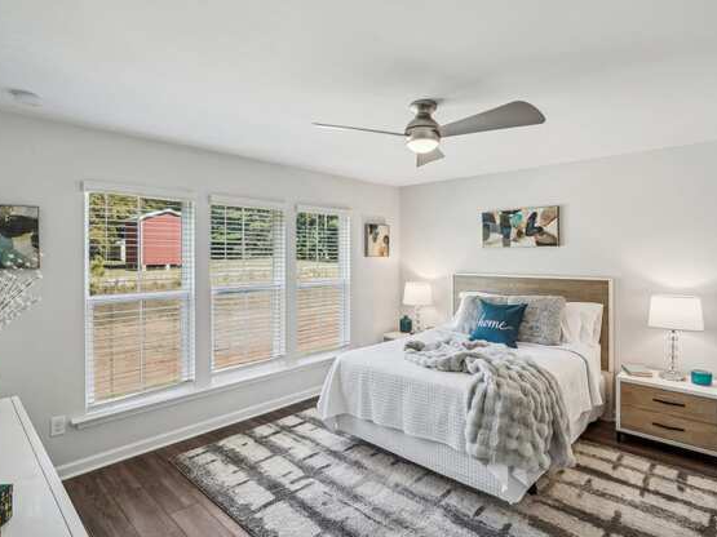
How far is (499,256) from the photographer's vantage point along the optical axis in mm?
4504

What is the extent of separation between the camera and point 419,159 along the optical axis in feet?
8.93

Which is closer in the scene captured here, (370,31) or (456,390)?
(370,31)

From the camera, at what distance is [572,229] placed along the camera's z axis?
13.1 feet

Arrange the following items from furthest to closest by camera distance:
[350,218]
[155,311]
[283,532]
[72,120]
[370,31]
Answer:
[350,218] > [155,311] > [72,120] > [283,532] > [370,31]

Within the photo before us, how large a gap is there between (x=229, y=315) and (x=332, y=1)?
9.42 ft

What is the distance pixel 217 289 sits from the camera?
365 cm

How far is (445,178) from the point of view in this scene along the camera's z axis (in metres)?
4.84

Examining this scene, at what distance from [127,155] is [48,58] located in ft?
3.90

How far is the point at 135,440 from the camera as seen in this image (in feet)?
10.3

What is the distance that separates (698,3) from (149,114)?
2.82 metres

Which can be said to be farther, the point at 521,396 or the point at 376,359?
the point at 376,359

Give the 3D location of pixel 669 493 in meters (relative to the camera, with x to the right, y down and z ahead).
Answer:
(1.93, 1.40, 2.55)

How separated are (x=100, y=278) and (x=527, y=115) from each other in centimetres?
300

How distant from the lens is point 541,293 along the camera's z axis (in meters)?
4.14

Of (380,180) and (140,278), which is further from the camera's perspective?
(380,180)

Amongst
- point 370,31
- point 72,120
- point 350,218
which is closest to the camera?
point 370,31

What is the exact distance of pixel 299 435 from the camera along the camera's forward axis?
3.40m

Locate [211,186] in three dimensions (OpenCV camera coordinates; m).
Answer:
(-1.26, -0.70, 3.55)

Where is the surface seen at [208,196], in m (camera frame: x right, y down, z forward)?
(-1.28, -0.61, 3.52)

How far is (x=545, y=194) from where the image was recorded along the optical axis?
414 cm

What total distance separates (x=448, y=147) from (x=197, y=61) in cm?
217

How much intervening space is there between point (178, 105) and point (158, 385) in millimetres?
2171
